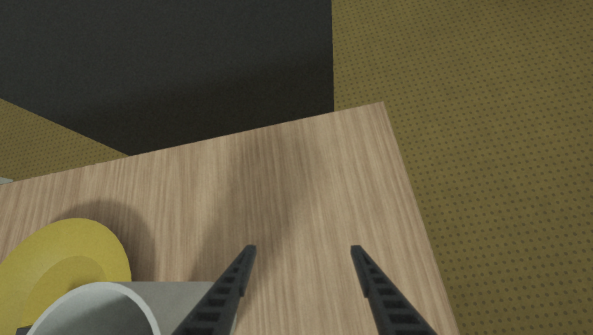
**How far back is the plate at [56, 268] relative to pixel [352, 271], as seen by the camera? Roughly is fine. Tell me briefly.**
Roughly 4 cm farther from the camera.

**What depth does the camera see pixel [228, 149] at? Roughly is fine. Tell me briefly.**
Pixel [228, 149] sits about 25 cm away.

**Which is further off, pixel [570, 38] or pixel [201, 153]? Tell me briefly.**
I'd go with pixel [570, 38].

